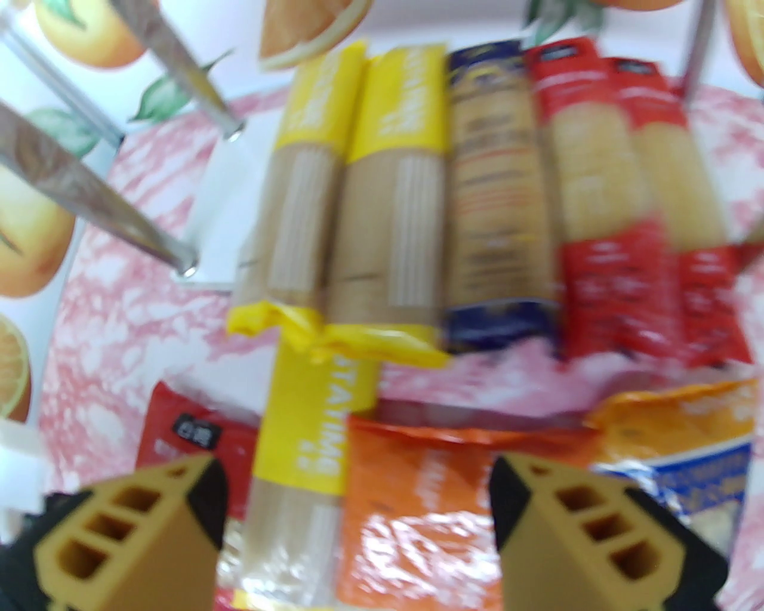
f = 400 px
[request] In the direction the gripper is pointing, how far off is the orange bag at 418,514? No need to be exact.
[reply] 8 centimetres
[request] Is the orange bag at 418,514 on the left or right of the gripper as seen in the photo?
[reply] right
